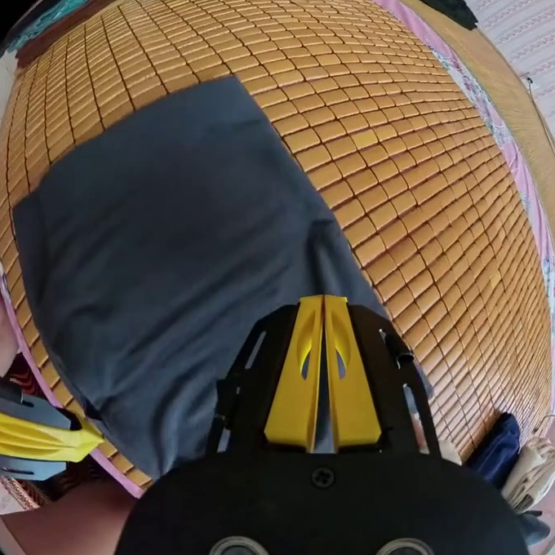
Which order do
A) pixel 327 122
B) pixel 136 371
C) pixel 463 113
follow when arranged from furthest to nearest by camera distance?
pixel 463 113 → pixel 327 122 → pixel 136 371

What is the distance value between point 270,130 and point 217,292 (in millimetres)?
191

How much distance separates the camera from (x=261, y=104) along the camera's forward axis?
251 mm

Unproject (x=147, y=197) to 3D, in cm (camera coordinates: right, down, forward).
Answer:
(-13.6, -8.2, 21.4)

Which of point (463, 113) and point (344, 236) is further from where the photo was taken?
point (463, 113)

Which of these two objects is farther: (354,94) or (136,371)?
(354,94)

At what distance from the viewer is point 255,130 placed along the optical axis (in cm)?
23.7

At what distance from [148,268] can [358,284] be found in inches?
8.68

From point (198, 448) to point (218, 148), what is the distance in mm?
322

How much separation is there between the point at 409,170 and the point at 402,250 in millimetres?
128

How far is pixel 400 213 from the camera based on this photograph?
0.273m

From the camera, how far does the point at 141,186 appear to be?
0.700 feet

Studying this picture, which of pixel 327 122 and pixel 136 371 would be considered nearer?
pixel 136 371

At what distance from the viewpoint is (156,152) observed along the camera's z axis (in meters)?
0.217

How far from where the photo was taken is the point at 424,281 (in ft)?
0.885

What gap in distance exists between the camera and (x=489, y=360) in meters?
0.286

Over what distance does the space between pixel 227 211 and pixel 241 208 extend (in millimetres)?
14

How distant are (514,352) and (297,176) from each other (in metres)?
0.570

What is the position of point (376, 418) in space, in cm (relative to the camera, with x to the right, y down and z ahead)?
(2.8, 4.2, 5.5)

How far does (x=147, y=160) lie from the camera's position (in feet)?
0.704

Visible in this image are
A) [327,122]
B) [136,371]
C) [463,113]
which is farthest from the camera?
[463,113]

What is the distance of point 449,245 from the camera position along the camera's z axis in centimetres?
28.1

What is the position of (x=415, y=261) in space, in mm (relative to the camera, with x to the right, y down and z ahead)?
(184, -25, 270)
